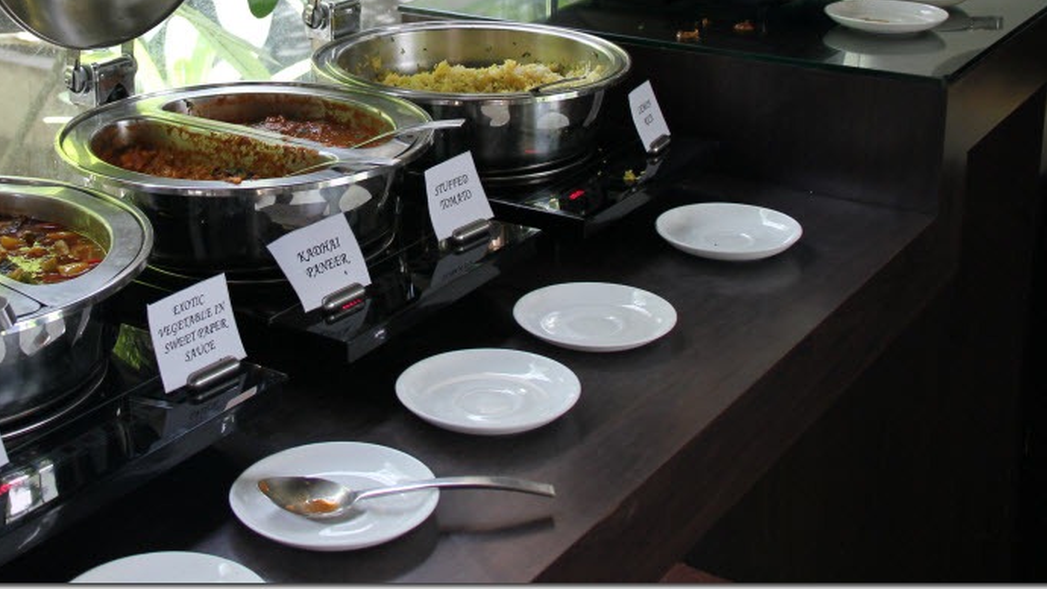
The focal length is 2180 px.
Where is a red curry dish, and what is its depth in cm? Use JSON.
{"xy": [6, 243], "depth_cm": 196.2}
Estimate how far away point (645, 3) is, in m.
2.933
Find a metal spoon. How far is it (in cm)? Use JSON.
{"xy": [345, 498], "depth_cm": 180.0}
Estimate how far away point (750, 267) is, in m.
2.325
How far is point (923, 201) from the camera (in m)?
2.491
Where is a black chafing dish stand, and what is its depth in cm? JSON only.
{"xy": [17, 492], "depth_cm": 170.7}
